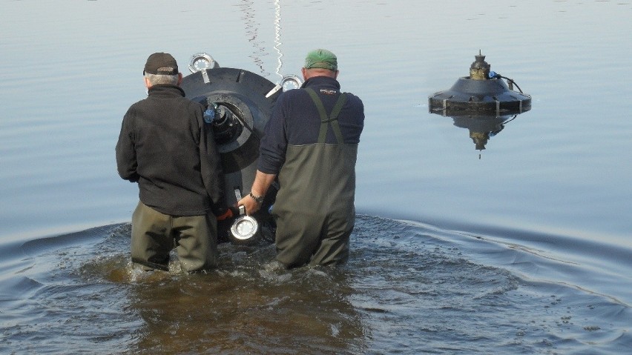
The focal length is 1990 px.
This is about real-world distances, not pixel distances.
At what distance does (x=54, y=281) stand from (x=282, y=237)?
1967mm

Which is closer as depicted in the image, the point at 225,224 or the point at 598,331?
the point at 598,331

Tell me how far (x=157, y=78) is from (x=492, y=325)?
3316 mm

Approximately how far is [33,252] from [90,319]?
424 centimetres

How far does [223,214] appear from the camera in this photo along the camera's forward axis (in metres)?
15.5

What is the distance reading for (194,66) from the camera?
16.7 meters

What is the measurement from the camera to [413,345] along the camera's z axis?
12117 mm

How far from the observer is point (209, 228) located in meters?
15.0

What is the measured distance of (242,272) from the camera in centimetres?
1570

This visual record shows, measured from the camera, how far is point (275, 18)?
191 ft

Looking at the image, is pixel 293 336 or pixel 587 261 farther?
pixel 587 261

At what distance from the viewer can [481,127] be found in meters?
26.5

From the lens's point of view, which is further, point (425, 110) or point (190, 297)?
point (425, 110)

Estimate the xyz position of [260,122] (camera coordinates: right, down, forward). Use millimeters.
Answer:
(-450, -447, 16172)

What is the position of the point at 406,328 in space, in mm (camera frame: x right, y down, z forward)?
(578, 971, 12750)

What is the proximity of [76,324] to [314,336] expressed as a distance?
1741 mm

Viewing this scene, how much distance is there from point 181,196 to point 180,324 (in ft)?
5.03

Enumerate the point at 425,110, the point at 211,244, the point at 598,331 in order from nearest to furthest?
the point at 598,331
the point at 211,244
the point at 425,110

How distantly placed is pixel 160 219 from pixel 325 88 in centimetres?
155

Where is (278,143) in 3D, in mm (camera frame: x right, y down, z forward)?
(-274, -249, 14516)

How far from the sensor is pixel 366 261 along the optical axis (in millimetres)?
16203

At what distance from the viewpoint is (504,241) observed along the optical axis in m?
17.2

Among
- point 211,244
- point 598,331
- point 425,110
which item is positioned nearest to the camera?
point 598,331
